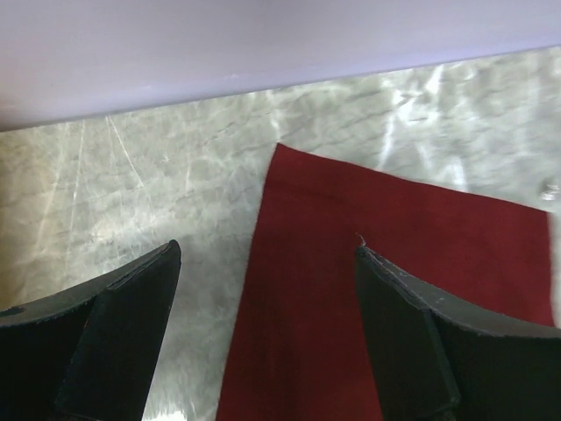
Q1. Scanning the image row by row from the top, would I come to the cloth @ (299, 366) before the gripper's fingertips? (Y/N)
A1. N

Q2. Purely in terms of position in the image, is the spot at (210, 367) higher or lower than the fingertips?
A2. lower

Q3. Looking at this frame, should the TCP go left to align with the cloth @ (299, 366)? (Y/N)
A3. N

